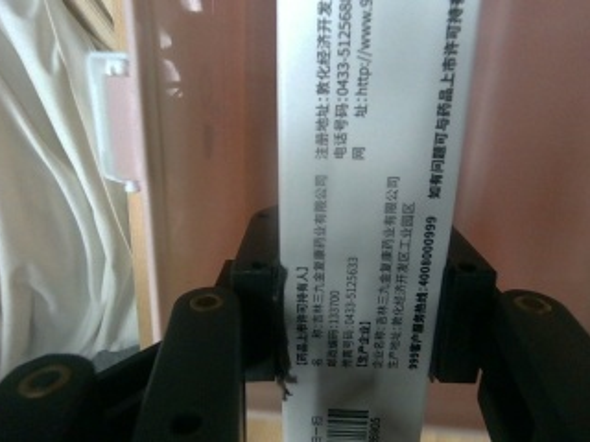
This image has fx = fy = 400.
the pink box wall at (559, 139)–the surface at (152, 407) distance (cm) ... 23.9
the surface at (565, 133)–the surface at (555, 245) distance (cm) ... 6.7
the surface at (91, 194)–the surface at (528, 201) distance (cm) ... 27.7
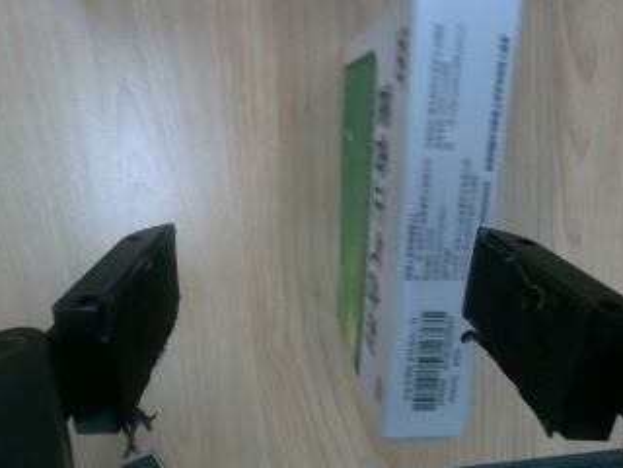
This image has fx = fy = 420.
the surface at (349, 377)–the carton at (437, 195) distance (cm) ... 15.4
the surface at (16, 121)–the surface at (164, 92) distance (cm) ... 7.2
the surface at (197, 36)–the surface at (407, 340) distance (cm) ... 15.7
